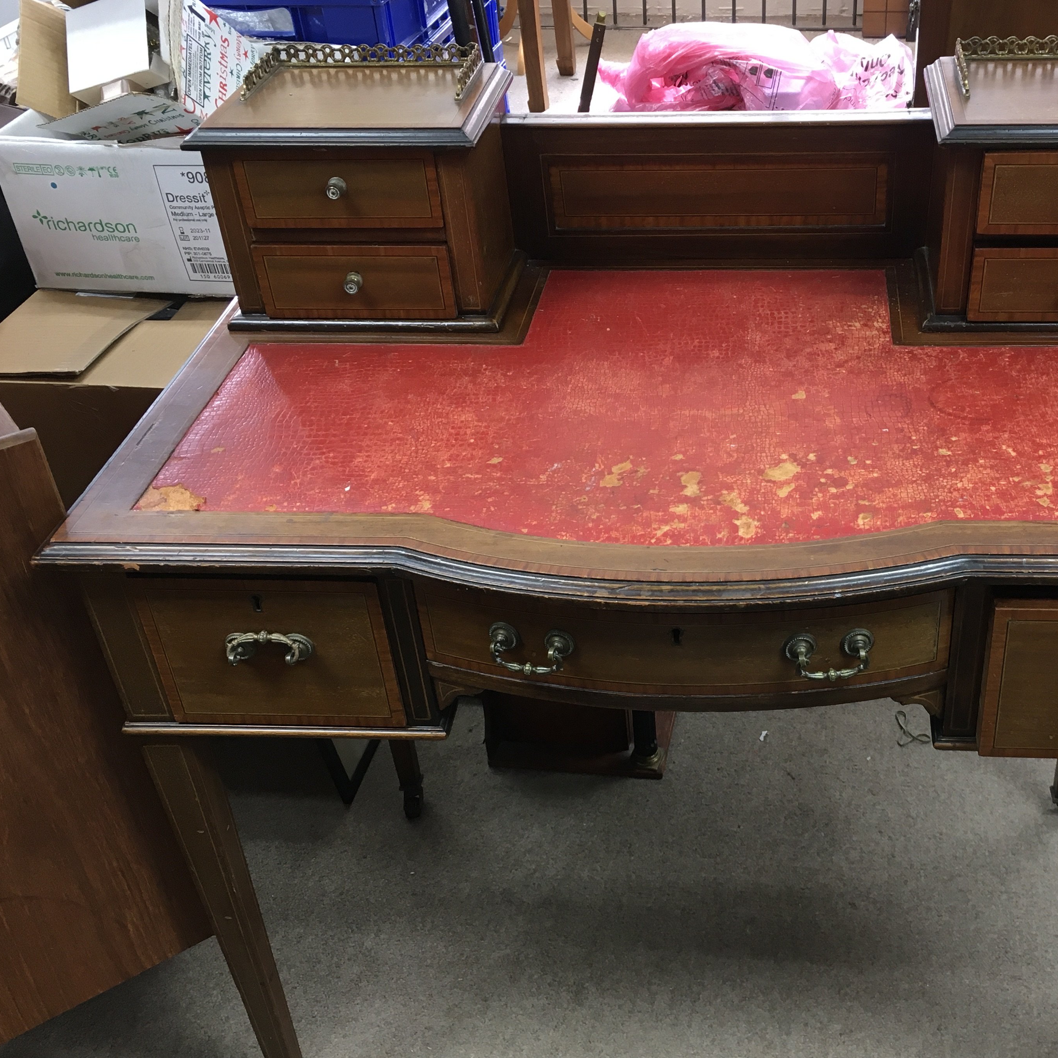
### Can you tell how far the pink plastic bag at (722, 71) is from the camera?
2.33 m.

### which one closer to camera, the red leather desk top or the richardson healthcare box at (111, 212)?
The red leather desk top.

